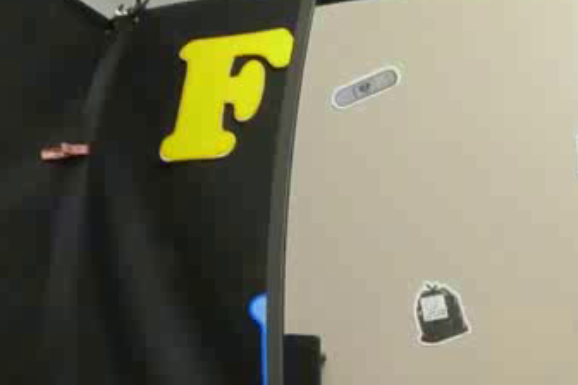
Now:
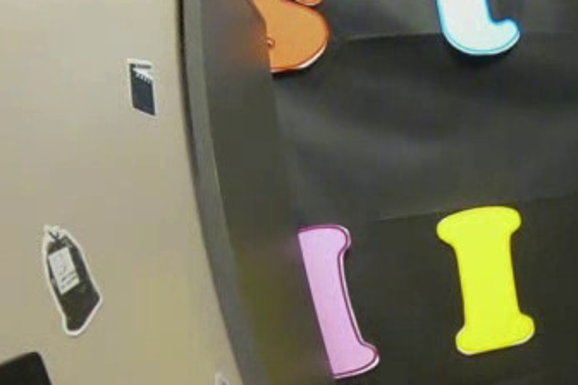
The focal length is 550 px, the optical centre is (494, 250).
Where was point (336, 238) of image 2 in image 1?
out of view
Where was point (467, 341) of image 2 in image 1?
out of view
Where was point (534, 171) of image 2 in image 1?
out of view
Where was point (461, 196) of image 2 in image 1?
out of view
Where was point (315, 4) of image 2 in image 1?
out of view
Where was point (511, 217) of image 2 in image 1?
out of view
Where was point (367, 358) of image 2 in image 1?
out of view
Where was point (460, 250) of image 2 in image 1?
out of view
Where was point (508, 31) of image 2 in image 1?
out of view
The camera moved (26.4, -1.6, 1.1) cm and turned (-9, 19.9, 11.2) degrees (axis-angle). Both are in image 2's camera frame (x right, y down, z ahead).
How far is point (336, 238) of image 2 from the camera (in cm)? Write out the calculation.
Match in image 1: out of view, so can't triangulate
Estimated depth ≈ 92.6 cm
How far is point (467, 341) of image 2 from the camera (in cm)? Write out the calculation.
Match in image 1: out of view, so can't triangulate
Estimated depth ≈ 99.5 cm
